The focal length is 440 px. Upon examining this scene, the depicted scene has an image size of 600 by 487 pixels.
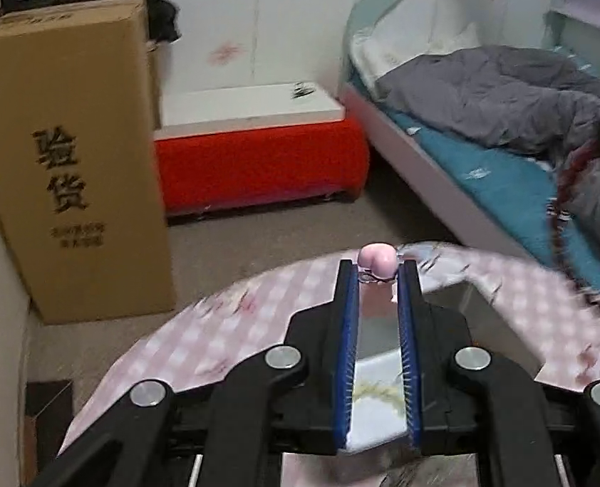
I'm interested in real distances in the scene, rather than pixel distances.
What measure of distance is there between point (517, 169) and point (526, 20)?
1.195m

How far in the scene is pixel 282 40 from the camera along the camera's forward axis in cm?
157.2

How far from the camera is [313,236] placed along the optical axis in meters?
1.574

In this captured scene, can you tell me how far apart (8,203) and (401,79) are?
129.7 centimetres

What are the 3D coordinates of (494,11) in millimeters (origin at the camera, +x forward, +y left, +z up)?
(1696, -886, 1069)

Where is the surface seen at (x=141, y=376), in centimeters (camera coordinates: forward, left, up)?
(31.4, 12.4, -10.5)

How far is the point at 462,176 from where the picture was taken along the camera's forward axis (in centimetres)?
110.9

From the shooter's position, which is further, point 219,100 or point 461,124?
point 219,100

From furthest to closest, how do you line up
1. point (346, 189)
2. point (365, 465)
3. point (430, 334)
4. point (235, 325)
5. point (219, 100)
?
point (346, 189) → point (219, 100) → point (235, 325) → point (365, 465) → point (430, 334)

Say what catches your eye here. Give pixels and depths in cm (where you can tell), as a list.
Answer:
- checked table (204, 337): 34.8 cm
- pink charm (378, 258)

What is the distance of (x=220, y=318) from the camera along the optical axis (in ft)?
1.197

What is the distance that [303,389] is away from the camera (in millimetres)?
80

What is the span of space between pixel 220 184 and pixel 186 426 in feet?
4.714

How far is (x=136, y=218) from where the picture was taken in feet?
3.527

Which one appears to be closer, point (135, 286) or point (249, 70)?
point (135, 286)

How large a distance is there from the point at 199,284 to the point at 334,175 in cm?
63.1

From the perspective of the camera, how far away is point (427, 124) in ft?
4.365

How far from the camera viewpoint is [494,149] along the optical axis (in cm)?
122.1
